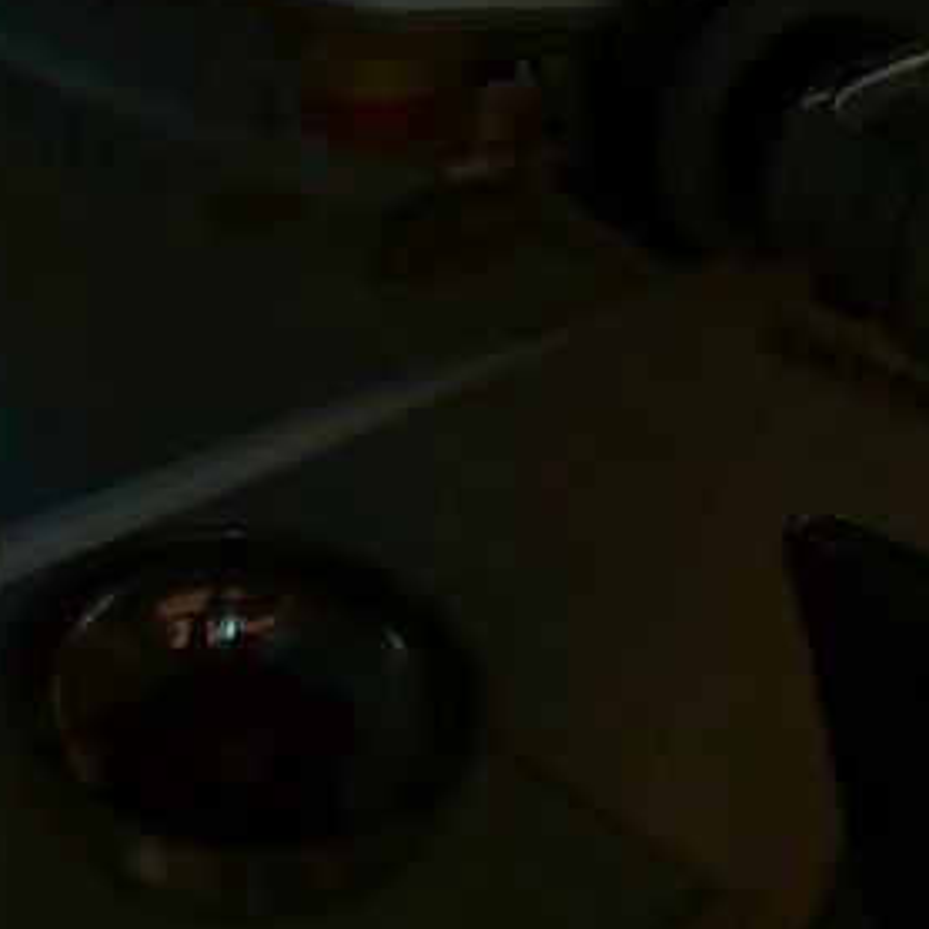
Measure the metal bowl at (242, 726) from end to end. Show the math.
Physical size ≈ 16.8 cm
Endpoints: (11, 726), (486, 726)
Size in the image = 486 - 11 = 475 px
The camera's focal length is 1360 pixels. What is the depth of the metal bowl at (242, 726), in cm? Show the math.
Distance from the camera = focal length × physical size / size in the image = 1360 × 16.8 / 475 = 48.1 cm
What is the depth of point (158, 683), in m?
0.514
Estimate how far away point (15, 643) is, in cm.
48.1
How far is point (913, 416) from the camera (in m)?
0.426
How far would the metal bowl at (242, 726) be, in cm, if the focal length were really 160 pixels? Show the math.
Distance from the camera = focal length × physical size / size in the image = 160 × 16.8 / 475 = 5.7 cm
